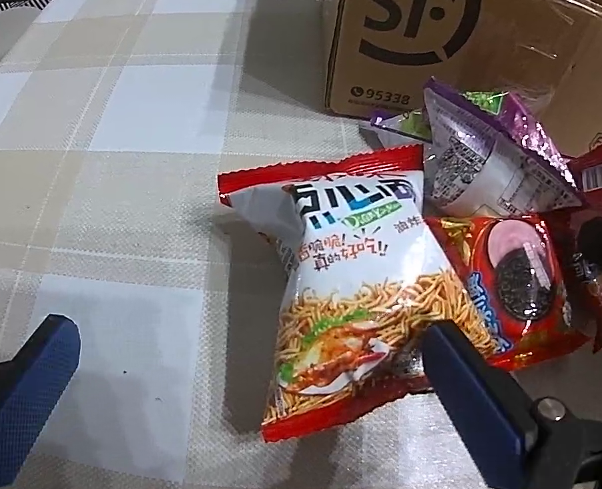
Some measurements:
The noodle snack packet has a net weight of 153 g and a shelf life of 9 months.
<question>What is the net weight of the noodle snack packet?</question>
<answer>The noodle snack packet has a net weight of 153 g.</answer>
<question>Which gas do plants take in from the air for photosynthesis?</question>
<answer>Plants take in carbon dioxide for photosynthesis.</answer>
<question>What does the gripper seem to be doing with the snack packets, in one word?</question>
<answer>Grasping</answer>
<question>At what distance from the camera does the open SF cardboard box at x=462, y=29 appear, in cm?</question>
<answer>19</answer>
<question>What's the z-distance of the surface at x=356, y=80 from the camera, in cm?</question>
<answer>23</answer>
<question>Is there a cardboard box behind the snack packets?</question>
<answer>Yes, there is.</answer>
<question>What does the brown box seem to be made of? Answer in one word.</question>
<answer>Cardboard</answer>
